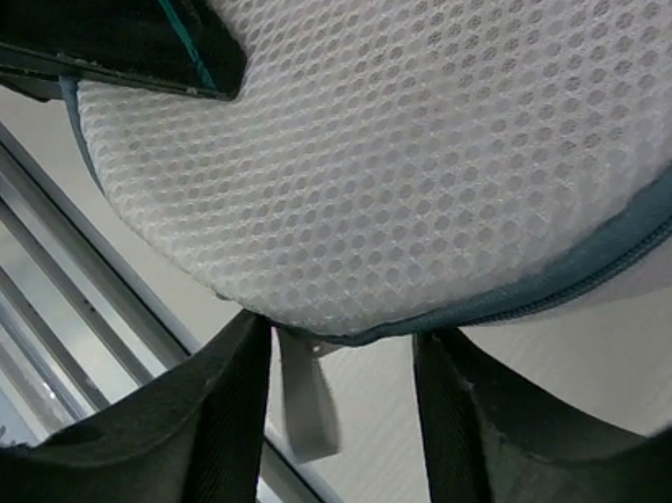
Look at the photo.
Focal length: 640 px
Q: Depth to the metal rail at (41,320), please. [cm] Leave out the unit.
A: 36.8
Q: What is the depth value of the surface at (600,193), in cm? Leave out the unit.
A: 9.7
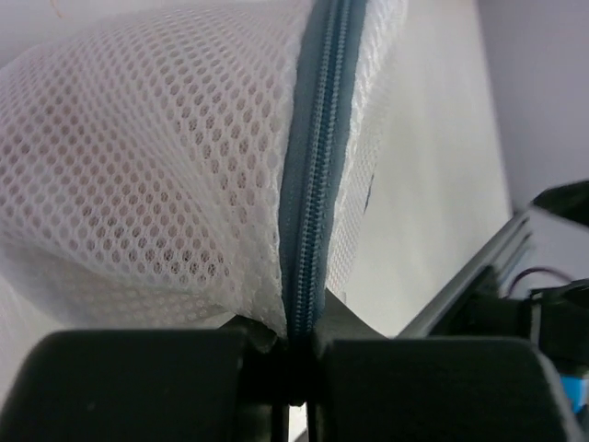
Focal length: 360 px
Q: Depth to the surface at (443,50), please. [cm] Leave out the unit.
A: 48.1
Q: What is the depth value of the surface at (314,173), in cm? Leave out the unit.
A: 7.6
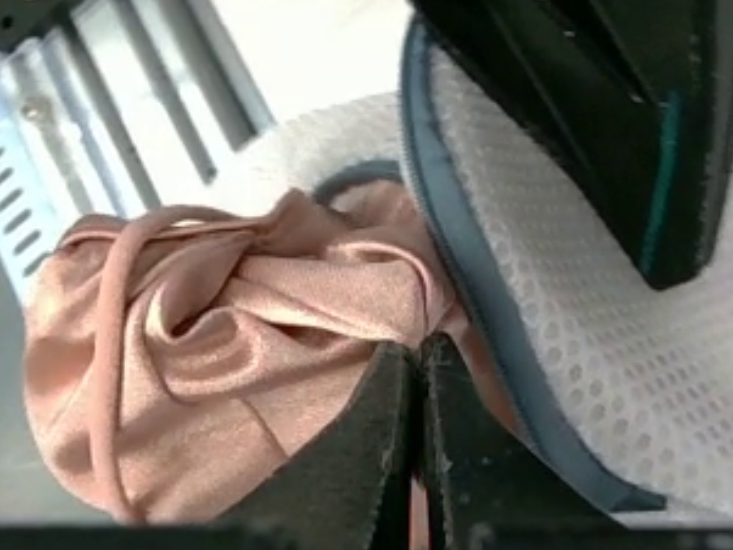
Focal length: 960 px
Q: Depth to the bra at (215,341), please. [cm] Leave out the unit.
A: 15.9
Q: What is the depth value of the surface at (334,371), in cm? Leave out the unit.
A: 15.6
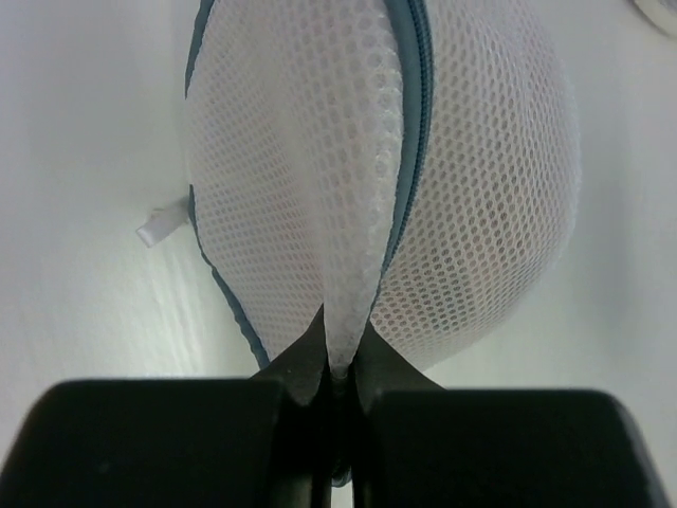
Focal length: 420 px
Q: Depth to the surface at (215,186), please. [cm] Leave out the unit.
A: 16.3
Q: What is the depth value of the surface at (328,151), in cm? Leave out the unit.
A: 9.6
